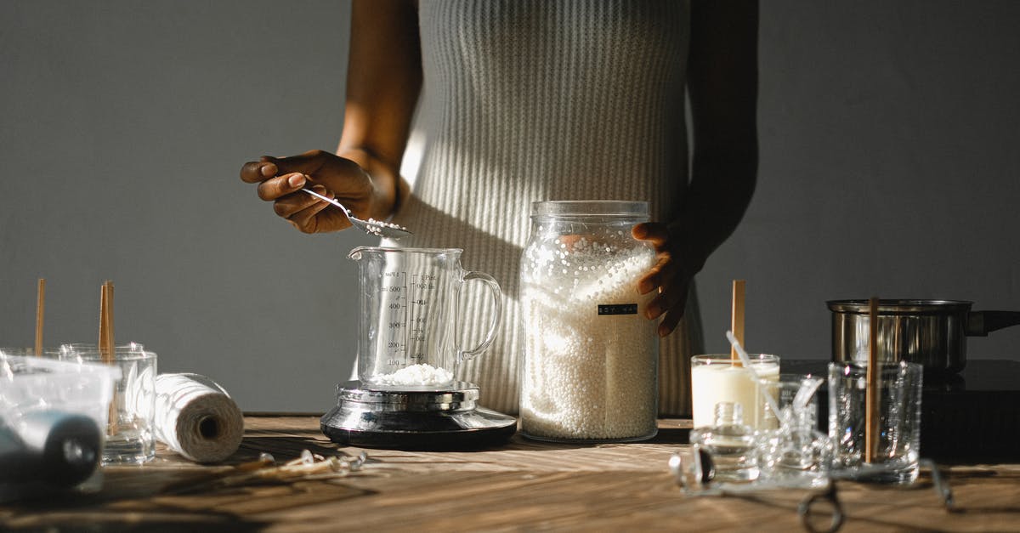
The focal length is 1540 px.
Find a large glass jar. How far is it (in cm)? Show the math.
Location: (587, 325)
Opposite edges: (583, 202), (590, 441)
Span in the image = sqrt((590 - 583)^2 + (441 - 202)^2) = 239 px
Physical span: about 23.6 cm
Distance from the camera = focal length * physical span / span in the image = 1540 * 23.6 / 239 = 152.1 cm
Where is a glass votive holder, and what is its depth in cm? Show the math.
Location: (886, 426)
Opposite edges: (876, 364), (879, 482)
Span in the image = sqrt((879 - 876)^2 + (482 - 364)^2) = 118 px
Physical span: about 10.4 cm
Distance from the camera = focal length * physical span / span in the image = 1540 * 10.4 / 118 = 135.7 cm
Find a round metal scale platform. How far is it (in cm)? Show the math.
Location: (413, 417)
Opposite edges: (323, 416), (515, 422)
Span in the image = sqrt((515 - 323)^2 + (422 - 416)^2) = 192 px
Physical span: about 18.9 cm
Distance from the camera = focal length * physical span / span in the image = 1540 * 18.9 / 192 = 151.6 cm
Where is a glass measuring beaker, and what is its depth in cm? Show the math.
Location: (413, 315)
Opposite edges: (407, 387), (419, 248)
Span in the image = sqrt((419 - 407)^2 + (387 - 248)^2) = 140 px
Physical span: about 14.1 cm
Distance from the camera = focal length * physical span / span in the image = 1540 * 14.1 / 140 = 155.1 cm
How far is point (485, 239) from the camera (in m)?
1.95
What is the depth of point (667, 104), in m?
1.94
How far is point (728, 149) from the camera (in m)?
1.94
